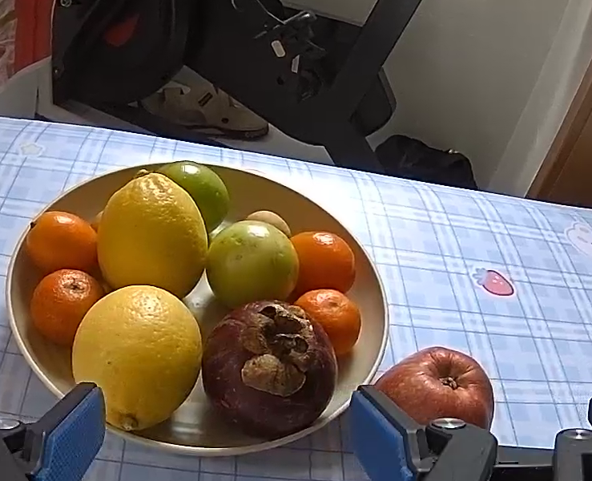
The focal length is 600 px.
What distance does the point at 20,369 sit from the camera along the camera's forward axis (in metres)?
0.260

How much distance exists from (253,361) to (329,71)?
848 millimetres

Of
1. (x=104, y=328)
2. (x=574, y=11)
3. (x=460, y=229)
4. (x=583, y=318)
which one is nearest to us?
(x=104, y=328)

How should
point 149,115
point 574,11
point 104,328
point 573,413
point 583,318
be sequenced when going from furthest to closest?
point 149,115, point 574,11, point 583,318, point 573,413, point 104,328

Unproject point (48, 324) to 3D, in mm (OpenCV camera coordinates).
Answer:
(-111, 38, 251)

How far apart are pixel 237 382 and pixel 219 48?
954mm

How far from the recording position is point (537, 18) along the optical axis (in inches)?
42.05

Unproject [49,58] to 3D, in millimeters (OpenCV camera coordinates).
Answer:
(-483, -366, 1078)

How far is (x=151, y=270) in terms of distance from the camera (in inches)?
10.64

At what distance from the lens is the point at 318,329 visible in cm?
25.3

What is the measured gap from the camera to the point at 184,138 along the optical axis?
4.092 feet

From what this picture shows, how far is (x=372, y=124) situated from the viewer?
1062mm

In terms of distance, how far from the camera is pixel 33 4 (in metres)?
0.934

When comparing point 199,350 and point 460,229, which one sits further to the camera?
point 460,229

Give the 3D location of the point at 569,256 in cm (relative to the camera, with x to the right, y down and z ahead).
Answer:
(21.4, 1.2, 43.1)

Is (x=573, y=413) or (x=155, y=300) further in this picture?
(x=573, y=413)

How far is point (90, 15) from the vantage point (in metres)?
1.065

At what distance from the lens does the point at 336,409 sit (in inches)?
10.07

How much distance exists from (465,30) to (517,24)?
0.114m

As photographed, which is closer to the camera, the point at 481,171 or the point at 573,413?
the point at 573,413

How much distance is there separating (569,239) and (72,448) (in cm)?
43.8

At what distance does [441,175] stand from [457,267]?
84.9cm

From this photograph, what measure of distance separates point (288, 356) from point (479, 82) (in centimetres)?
111.2
